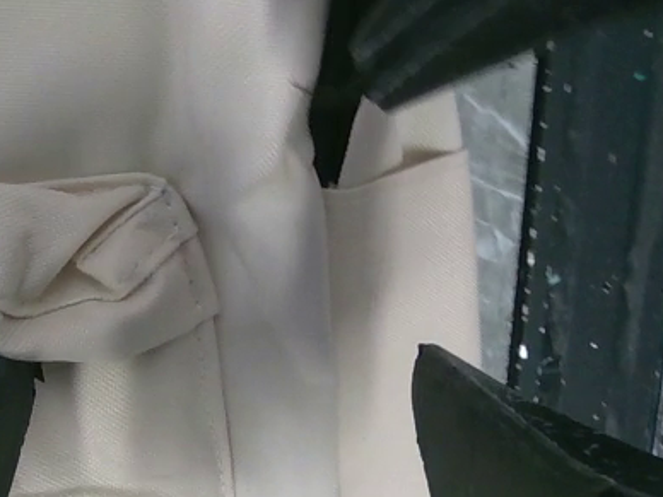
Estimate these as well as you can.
What depth would a depth sensor at the camera report for point <416, 373>? Roughly is fine.
=> 145 millimeters
distance from camera to point <286, 151>? Roughly is fine.
=> 136 millimeters
Is point <241, 260> in excess of 59 millimeters from the lens?
=> Yep
Quick one: depth of point <187, 275>? Roughly is fine.
=> 145 millimeters
Which object lies further away from the lens, point <368, 397> or point <0, 87>?
=> Point <368, 397>
the depth at point <132, 192>? Roughly is fine.
=> 135 millimeters
